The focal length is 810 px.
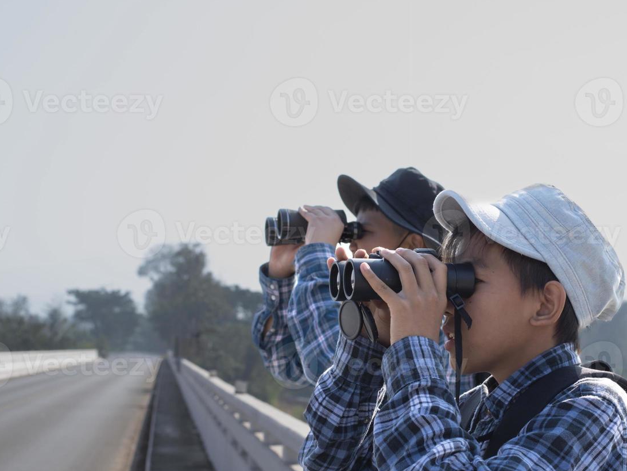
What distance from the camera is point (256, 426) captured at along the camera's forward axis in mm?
6238

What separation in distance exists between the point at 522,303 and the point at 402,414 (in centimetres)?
36

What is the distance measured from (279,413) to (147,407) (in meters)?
15.5

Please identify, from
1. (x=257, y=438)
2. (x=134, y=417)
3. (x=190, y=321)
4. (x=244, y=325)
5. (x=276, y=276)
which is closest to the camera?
(x=276, y=276)

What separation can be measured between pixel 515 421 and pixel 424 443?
8.9 inches

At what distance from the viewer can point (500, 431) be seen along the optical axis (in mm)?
1594

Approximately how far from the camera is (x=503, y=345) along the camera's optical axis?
1.68 m

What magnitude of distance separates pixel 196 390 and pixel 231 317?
5530cm

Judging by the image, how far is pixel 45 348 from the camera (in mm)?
79781

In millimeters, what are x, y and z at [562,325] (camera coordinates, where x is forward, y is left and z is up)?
(1699, -525, -190)

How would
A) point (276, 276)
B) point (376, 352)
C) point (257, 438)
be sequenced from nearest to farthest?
1. point (376, 352)
2. point (276, 276)
3. point (257, 438)

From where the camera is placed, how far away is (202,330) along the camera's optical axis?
51.2m

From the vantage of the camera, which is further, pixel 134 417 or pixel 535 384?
pixel 134 417

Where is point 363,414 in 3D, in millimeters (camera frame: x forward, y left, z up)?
(1905, -118, -422)

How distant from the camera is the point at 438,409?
1496mm

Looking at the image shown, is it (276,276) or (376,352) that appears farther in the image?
(276,276)

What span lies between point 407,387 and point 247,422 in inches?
228

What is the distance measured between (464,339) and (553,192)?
372 millimetres

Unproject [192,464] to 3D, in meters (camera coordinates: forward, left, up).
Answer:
(10.11, 1.50, -2.85)

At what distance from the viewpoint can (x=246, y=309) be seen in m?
37.6

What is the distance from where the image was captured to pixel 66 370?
45.4 meters

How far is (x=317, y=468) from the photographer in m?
1.91

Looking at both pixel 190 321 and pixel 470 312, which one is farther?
pixel 190 321
